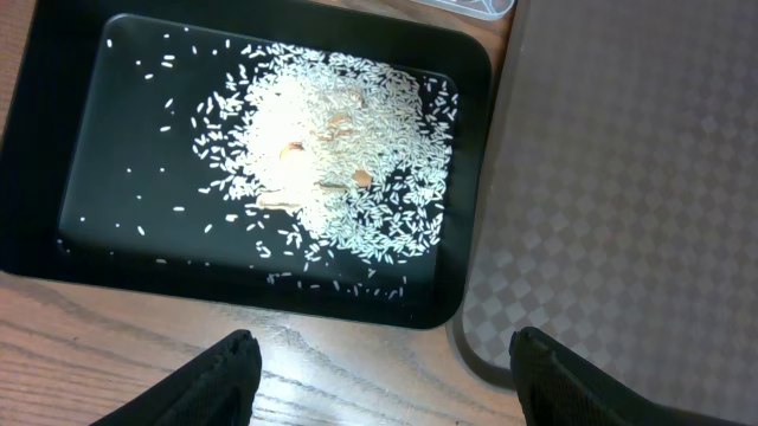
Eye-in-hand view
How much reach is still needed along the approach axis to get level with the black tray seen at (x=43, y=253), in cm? 12.9
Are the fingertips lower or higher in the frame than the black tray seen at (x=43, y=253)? lower
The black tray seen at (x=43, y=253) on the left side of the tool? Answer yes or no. yes
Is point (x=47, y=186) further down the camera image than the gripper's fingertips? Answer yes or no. no
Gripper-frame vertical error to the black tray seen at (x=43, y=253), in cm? down by 5.4
